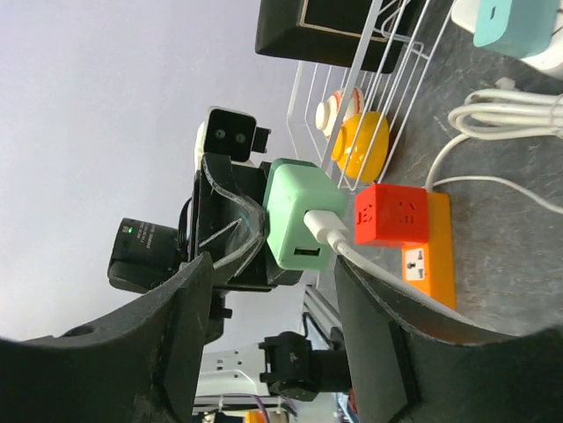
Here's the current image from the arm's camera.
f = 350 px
If this photo were flipped left to right, would the white power strip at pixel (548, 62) appear to the left or right of the teal two-port adapter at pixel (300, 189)?
A: right
B: left
B
To get the white power strip out of the picture by the longest sideways route, do I slide it left or right?
A: right
B: left
B
Would the teal two-port adapter need a longer hook than the white power strip to pull it in to the camera?
A: yes
B: no
B
If the photo were rotated 90 degrees clockwise, which would be further left: the teal two-port adapter or the white power strip?
A: the teal two-port adapter
B: the white power strip
A
